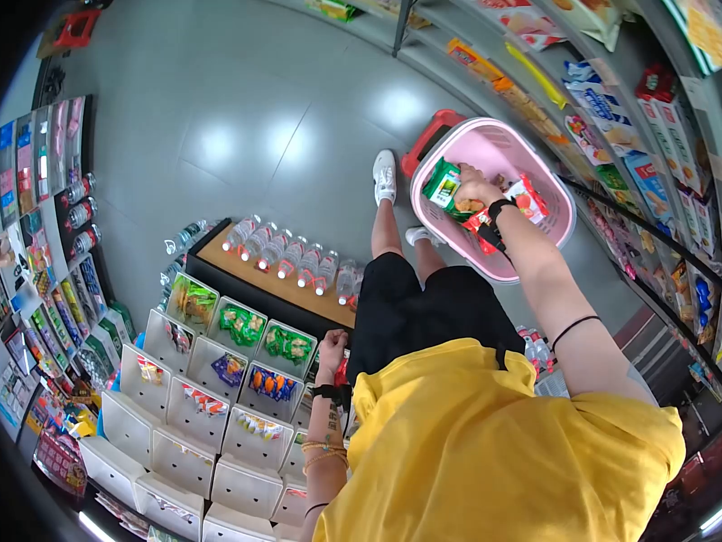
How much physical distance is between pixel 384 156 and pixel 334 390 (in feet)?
3.193

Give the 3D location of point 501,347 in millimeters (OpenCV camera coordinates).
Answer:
(277, 156, 490)

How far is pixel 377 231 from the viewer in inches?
40.22

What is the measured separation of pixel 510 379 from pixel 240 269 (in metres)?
1.127

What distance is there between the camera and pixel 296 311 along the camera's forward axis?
118.1 centimetres

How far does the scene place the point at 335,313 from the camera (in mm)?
1212

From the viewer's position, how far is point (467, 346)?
48.0 cm

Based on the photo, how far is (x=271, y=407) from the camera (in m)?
1.043

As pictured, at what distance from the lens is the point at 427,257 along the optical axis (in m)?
1.150

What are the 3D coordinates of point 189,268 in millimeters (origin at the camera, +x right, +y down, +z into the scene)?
(-756, -9, 1047)

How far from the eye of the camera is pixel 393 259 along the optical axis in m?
0.875

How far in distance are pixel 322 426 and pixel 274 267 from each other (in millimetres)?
852

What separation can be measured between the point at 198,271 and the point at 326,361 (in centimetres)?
77.3

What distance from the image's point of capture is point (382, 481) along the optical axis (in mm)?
248

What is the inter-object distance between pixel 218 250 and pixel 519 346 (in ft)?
3.953

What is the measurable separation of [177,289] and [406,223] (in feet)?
3.631

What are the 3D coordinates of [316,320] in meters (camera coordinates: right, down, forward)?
(-0.195, 0.217, 1.193)

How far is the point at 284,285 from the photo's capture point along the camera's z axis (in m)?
1.199
